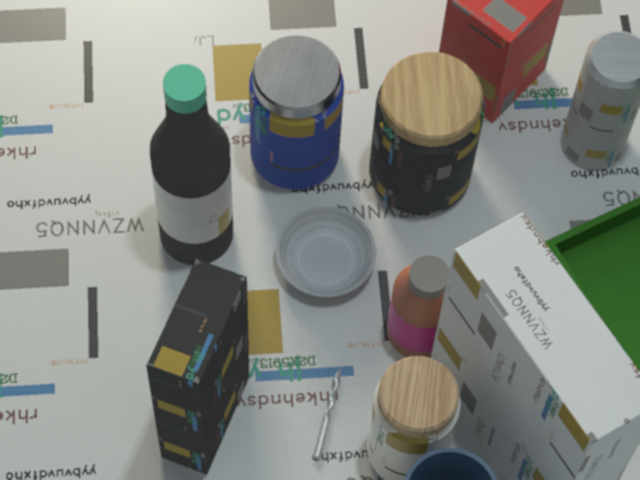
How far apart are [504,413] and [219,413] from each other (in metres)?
0.208

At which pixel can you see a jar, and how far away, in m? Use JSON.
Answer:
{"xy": [295, 112], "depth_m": 1.330}

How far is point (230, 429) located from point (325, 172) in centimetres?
22.8

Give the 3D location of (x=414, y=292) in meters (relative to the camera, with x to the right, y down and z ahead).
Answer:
(0.070, 0.039, 1.299)

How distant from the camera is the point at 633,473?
52.75 inches

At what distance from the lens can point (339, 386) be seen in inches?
53.75

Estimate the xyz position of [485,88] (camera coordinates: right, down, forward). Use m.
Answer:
(0.136, -0.124, 1.439)

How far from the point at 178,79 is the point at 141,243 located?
9.25 inches

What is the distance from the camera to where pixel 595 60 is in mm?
1346

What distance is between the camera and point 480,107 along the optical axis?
1.335 meters

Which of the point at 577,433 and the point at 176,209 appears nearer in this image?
the point at 577,433

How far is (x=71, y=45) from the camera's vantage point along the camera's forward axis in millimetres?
1498

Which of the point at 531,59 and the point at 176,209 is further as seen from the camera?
the point at 531,59

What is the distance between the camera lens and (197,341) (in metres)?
1.179

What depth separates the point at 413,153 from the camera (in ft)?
4.395

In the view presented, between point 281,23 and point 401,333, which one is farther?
point 281,23

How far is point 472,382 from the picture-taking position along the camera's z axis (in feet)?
4.249

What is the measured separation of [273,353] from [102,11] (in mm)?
351
